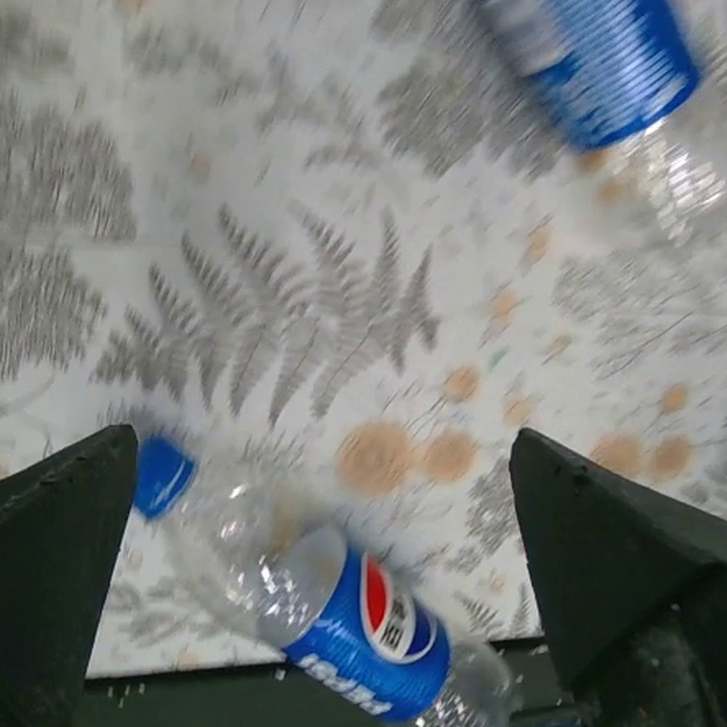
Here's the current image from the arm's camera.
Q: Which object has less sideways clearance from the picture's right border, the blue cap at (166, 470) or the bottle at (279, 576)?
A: the bottle
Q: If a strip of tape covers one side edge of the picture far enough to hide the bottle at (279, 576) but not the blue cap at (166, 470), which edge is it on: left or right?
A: right
